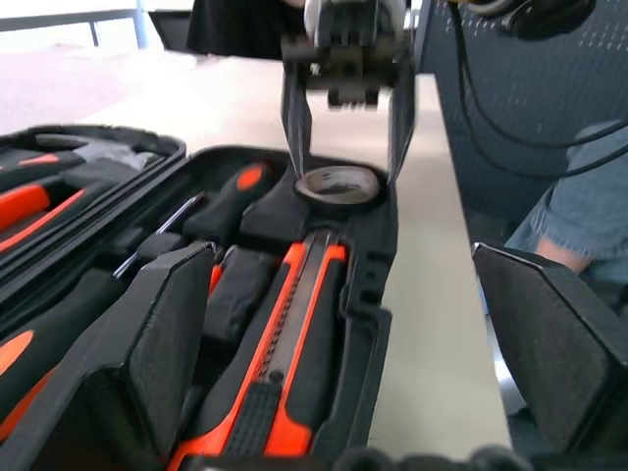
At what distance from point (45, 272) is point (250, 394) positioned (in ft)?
0.330

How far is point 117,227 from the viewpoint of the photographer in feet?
0.632

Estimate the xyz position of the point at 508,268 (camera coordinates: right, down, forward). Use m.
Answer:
(0.045, 0.007, 0.088)

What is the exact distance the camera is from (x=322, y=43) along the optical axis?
0.216 meters

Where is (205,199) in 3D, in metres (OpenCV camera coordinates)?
(-0.067, -0.023, 0.239)

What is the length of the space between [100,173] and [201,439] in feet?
0.628

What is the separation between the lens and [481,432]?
136mm

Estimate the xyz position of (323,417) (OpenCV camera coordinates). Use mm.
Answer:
(3, 57, 121)

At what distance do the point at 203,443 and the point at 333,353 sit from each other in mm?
51

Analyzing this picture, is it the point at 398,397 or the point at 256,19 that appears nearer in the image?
the point at 398,397

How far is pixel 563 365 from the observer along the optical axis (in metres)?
0.068

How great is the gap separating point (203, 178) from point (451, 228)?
0.550 feet

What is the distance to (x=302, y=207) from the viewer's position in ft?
0.720

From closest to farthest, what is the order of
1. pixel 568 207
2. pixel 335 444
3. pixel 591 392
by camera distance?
pixel 591 392, pixel 335 444, pixel 568 207

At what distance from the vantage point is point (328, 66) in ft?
0.731

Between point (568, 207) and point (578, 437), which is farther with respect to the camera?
point (568, 207)

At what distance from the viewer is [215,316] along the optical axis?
0.495ft

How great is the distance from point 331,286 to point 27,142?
0.267 meters

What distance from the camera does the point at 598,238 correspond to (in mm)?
722

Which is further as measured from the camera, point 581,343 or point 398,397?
point 398,397

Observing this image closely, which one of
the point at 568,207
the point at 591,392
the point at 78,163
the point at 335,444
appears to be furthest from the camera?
the point at 568,207

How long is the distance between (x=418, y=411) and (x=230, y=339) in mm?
75

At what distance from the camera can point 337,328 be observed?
0.494 ft
